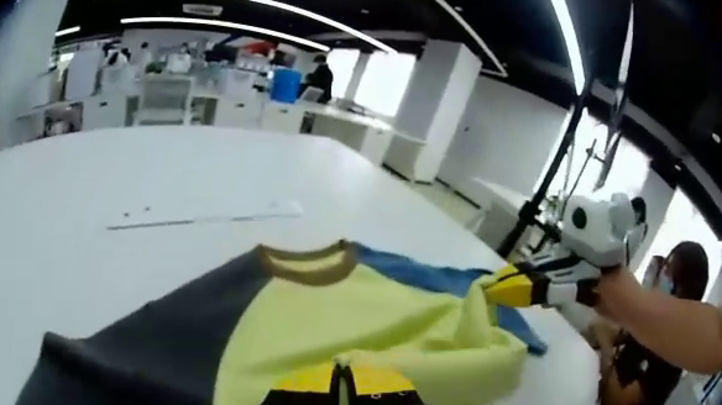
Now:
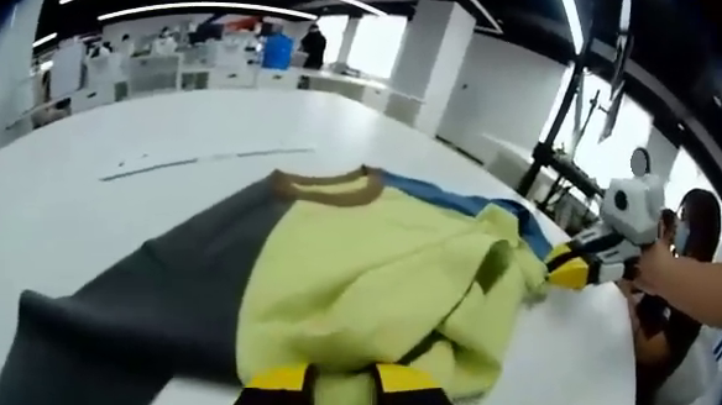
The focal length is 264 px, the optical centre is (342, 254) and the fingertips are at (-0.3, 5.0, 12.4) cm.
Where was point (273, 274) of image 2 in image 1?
[247, 345]
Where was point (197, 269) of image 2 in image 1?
[188, 334]
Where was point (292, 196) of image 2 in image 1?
[270, 273]
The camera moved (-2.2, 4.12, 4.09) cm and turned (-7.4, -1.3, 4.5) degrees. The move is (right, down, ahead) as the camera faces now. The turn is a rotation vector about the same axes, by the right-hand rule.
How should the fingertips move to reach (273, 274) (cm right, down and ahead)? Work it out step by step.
Same point in image 1: (247, 345)
Lens distortion: too large to triangulate
Depth by eye ≈ 15.9 cm
Right of the camera = (x − centre x) × depth ÷ focal length = (273 − 342) × 15.9 ÷ 264 = -4.2 cm
Down from the camera = (y − centre y) × depth ÷ focal length = (274 − 254) × 15.9 ÷ 264 = 1.2 cm
Offset = (right, down, depth) − fingertips = (-4.2, 1.2, 15.9) − (-0.3, 5.0, 12.4) = (-3.9, -3.8, 3.5) cm
Between the fingers? no
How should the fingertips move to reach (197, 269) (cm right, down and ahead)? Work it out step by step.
Same point in image 1: (188, 334)
Lens distortion: too large to triangulate
Depth by eye ≈ 14.6 cm
Right of the camera ≈ -9.0 cm
Down from the camera ≈ 1.0 cm
Offset = (right, down, depth) − fingertips = (-9.0, 1.0, 14.6) − (-0.3, 5.0, 12.4) = (-8.7, -4.0, 2.2) cm
Between the fingers? no
